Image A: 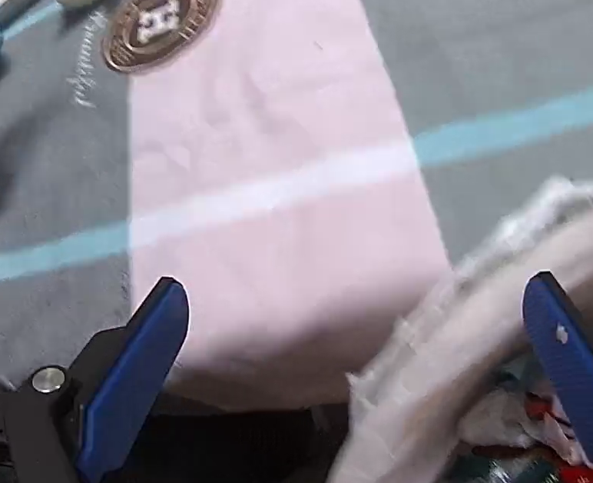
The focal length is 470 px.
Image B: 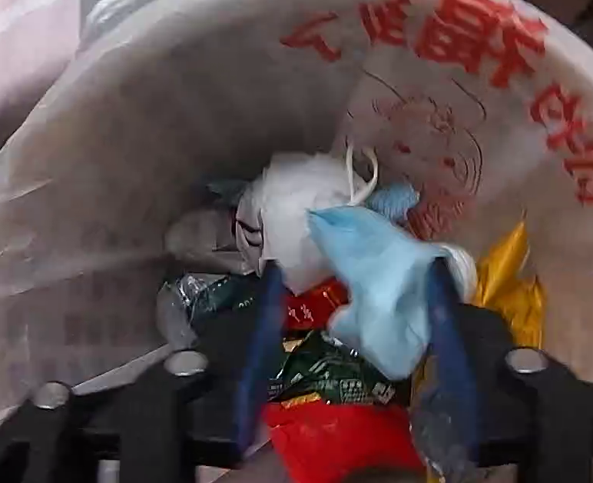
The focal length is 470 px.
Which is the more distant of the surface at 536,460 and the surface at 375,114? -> The surface at 375,114
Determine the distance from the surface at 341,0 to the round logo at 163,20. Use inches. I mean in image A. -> 4.3 in
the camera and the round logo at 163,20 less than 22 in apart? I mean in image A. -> Yep
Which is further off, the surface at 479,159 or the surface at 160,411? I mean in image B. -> The surface at 479,159
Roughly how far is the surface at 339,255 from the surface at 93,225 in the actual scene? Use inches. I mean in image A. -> 4.8 in
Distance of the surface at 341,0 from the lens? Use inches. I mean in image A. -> 8.4 in
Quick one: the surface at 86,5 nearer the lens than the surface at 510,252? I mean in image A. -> Nope
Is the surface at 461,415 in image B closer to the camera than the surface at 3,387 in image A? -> Yep
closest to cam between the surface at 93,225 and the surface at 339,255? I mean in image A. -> The surface at 339,255
